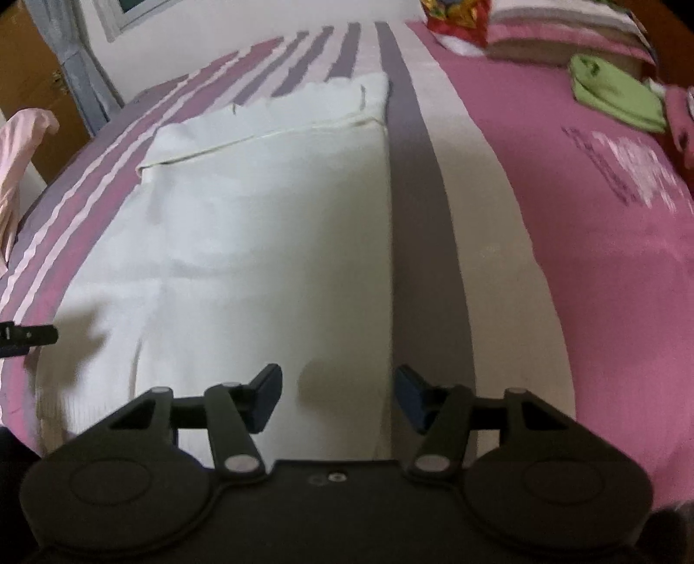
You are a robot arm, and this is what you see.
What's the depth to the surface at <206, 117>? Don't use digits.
Fifty centimetres.
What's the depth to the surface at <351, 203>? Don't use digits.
Twenty-seven centimetres.
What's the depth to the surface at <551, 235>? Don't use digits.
Twenty-two centimetres.
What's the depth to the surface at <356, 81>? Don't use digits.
Forty-three centimetres.
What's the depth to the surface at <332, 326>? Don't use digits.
Twenty centimetres.
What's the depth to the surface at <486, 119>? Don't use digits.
Thirty-three centimetres.
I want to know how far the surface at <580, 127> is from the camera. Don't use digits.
Thirty-one centimetres.
